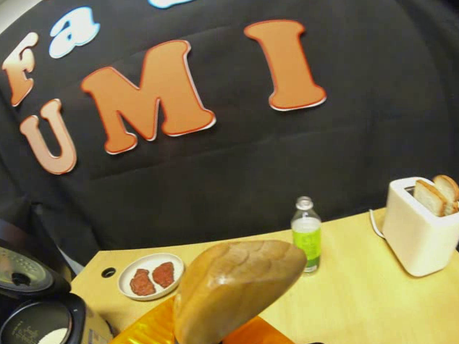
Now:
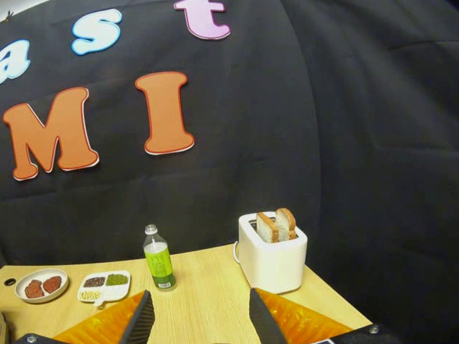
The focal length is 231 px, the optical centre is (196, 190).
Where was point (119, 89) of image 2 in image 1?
[227, 39]
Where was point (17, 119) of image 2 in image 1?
[100, 85]
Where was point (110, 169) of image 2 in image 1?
[228, 130]
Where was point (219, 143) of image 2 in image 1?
[349, 98]
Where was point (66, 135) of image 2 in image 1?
[169, 94]
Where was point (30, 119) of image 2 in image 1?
[117, 82]
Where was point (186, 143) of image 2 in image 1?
[317, 96]
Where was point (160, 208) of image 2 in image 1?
[290, 173]
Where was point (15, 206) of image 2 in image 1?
[110, 184]
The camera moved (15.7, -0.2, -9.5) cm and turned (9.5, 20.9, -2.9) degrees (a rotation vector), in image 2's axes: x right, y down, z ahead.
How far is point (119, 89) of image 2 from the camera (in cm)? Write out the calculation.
In image 1: (227, 39)
Lens distortion: too large to triangulate
Depth by eye: about 65.6 cm
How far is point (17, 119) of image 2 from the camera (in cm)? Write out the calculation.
In image 1: (100, 85)
Lens distortion: too large to triangulate
Depth by eye: about 61.0 cm
